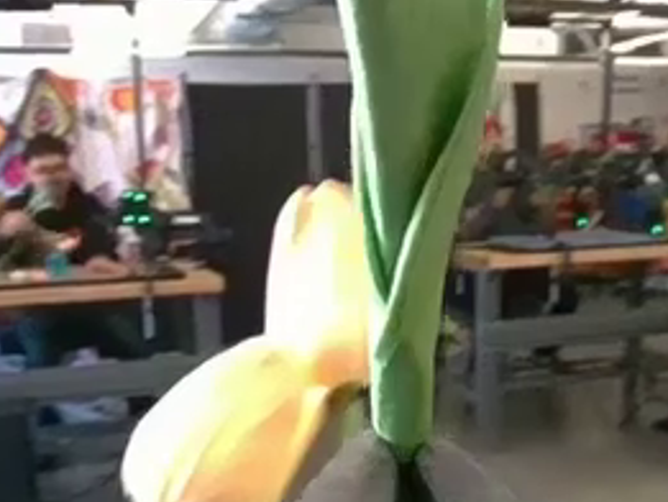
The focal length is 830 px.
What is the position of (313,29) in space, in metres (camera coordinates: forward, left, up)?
(5.306, 0.131, 1.361)

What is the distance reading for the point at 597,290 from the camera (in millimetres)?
3782

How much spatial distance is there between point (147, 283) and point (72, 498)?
3.066 ft

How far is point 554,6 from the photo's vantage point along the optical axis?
503.1 cm

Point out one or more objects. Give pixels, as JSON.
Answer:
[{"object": "green flower stem", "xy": [385, 170]}]

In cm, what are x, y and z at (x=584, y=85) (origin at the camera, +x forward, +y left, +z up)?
(499.0, -146.9, 95.8)

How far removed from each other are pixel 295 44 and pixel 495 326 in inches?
101.28

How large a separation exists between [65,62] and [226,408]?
13.867ft

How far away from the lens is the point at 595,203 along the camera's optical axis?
4.10 meters

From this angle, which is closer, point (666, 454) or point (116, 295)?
point (116, 295)

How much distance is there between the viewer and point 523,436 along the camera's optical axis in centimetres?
361.8

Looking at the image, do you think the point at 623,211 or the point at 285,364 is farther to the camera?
the point at 623,211

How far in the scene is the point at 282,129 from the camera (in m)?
4.09

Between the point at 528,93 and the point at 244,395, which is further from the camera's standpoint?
the point at 528,93

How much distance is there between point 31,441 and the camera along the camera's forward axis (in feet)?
8.44

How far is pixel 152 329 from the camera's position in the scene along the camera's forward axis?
304.0 cm

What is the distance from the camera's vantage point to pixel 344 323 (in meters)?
0.16

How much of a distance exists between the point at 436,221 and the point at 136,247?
314.6 cm
